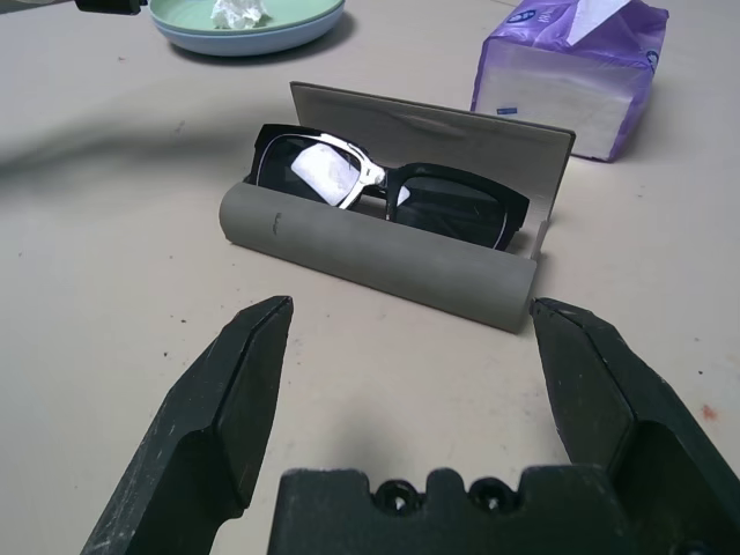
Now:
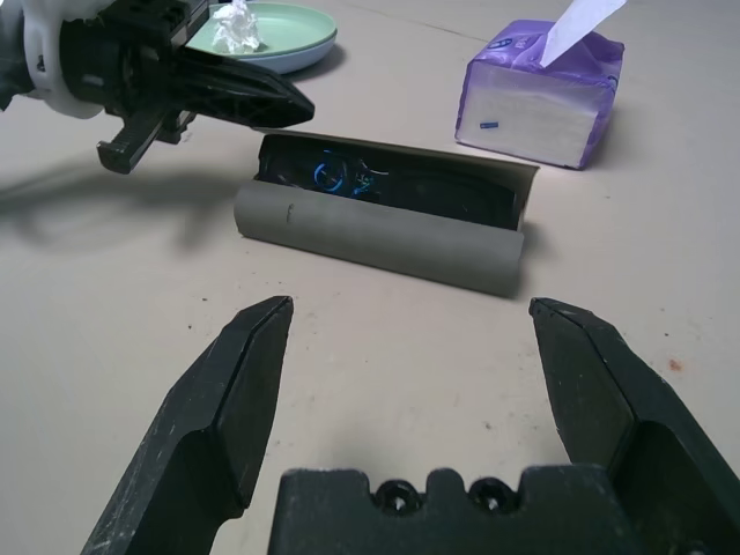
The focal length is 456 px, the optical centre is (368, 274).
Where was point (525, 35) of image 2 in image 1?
[551, 5]
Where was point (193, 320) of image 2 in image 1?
[170, 346]
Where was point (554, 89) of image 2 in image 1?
[582, 71]
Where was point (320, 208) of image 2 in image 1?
[310, 218]
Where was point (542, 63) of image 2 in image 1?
[570, 40]
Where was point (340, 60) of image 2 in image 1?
[350, 31]
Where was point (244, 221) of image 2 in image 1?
[230, 227]
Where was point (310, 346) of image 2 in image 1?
[291, 380]
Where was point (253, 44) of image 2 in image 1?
[254, 16]
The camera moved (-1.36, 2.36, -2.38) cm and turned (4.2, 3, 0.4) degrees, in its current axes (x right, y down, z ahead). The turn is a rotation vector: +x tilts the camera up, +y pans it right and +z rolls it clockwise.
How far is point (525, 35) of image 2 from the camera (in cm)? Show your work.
In image 1: (551, 5)
Lens distortion: small
With the camera's turn undone = (551, 5) rotated by (-4.2, -3, -0.4) degrees = (516, 52)
Parallax in y = 52 − 35 = 17 px
Pixels from centre = 52 − 274 = -222 px
Depth = (focal length × move down − pixels from centre × move ahead) / parallax = (456 × 2.36 − (-222) × (-2.38)) / 17 = (1076.16 − 528.36) / 17 = 547.8 / 17 = 32.2 cm
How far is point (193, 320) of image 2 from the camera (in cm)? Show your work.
In image 1: (170, 346)
Lens distortion: small
With the camera's turn undone = (170, 346) rotated by (-4.2, -3, -0.4) degrees = (138, 385)
Parallax in y = 385 − 320 = 65 px
Pixels from centre = 385 − 274 = 111 px
Depth = (focal length × move down − pixels from centre × move ahead) / parallax = (456 × 2.36 − 111 × (-2.38)) / 65 = (1076.16 − (-264.18)) / 65 = 1340.34 / 65 = 20.6 cm
